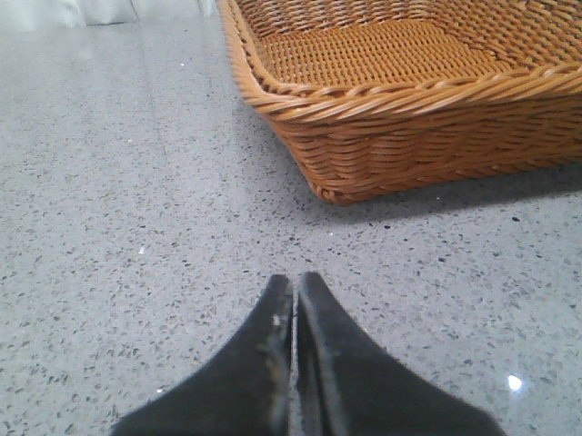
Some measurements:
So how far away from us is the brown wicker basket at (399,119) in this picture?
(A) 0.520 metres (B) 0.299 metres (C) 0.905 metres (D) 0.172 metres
D
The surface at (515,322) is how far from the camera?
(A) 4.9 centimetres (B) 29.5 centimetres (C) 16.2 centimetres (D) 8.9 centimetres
C
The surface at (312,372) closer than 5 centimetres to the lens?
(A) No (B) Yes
A
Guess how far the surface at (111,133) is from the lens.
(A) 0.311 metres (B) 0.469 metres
A
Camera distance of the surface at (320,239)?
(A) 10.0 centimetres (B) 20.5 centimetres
B
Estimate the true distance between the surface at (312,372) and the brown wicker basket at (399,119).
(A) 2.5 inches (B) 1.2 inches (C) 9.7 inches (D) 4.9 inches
D
